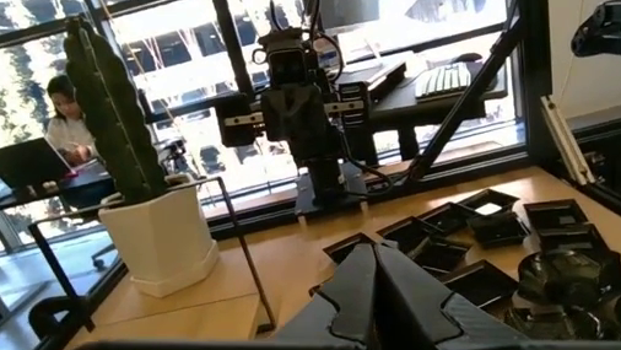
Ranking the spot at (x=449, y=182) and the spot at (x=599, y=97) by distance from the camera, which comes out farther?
The spot at (x=599, y=97).
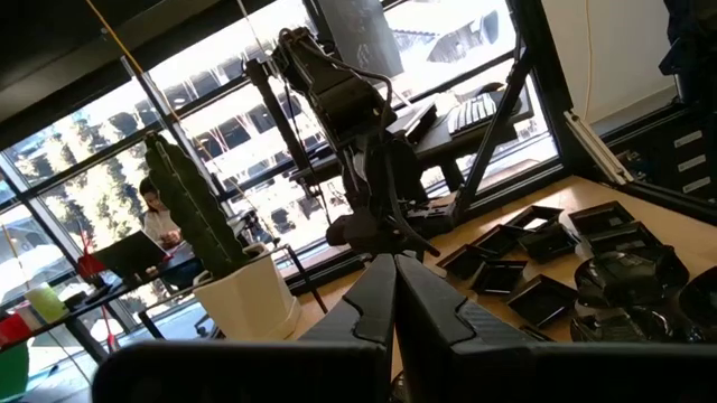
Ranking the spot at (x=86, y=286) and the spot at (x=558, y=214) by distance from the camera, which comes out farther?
The spot at (x=86, y=286).
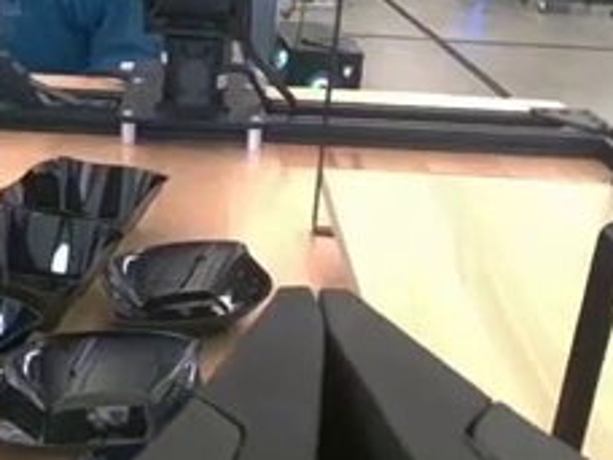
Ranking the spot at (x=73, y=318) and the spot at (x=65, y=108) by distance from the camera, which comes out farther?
The spot at (x=65, y=108).
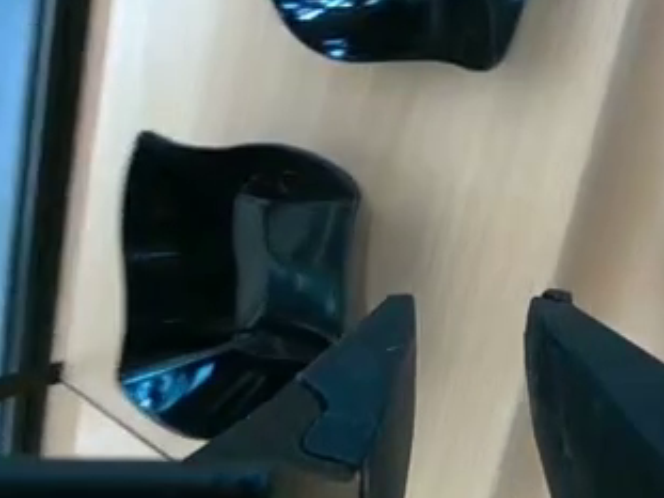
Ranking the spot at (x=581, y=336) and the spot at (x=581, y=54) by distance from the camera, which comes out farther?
The spot at (x=581, y=54).
